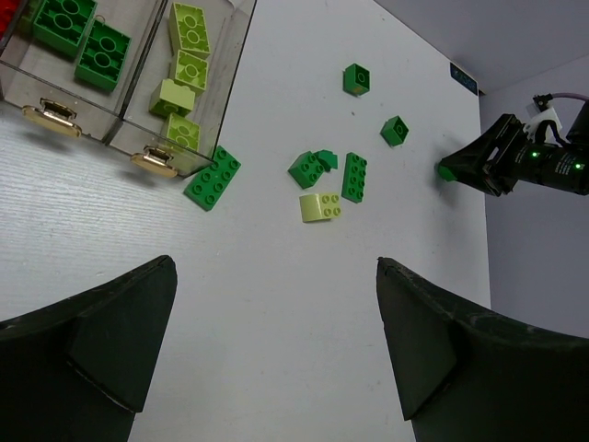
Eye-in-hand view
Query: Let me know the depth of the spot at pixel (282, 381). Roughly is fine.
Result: 400mm.
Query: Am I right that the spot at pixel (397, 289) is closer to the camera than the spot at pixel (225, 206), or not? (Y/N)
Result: Y.
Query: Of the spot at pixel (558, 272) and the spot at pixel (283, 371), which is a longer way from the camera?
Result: The spot at pixel (558, 272).
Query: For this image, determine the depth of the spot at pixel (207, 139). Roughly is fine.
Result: 337mm.
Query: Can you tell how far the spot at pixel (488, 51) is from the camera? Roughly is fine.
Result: 692mm.
